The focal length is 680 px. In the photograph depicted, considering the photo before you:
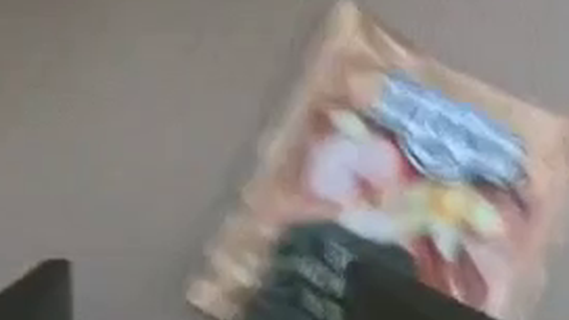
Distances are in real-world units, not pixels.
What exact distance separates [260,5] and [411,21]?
3.5 centimetres

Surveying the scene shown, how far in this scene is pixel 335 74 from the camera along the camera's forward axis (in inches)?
6.34

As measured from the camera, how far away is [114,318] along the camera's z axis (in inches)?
5.55

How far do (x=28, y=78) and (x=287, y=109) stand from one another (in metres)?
0.059

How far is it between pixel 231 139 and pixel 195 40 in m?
0.024

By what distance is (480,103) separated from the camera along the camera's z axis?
0.544 feet

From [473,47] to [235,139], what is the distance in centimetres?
6.0

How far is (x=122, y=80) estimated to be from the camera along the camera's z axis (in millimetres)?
151

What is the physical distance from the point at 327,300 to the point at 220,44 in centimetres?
6.2

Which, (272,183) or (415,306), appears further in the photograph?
(272,183)

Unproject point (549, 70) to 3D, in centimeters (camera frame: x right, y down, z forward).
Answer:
(5.9, -2.1, 17.1)

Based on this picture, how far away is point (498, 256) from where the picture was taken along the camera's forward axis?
15.6 cm

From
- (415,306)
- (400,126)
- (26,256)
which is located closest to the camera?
(415,306)

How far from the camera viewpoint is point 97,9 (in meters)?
0.153

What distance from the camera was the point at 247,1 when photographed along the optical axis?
0.527 ft

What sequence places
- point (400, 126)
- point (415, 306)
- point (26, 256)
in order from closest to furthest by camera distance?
1. point (415, 306)
2. point (26, 256)
3. point (400, 126)

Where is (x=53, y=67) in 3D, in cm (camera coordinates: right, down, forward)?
(-5.3, -2.1, 14.9)

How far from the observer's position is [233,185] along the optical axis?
0.151 metres

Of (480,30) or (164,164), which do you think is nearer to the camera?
(164,164)

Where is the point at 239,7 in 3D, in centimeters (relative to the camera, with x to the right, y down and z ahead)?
(-1.1, -3.6, 16.0)

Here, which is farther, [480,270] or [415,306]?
[480,270]

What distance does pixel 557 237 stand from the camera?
159 millimetres
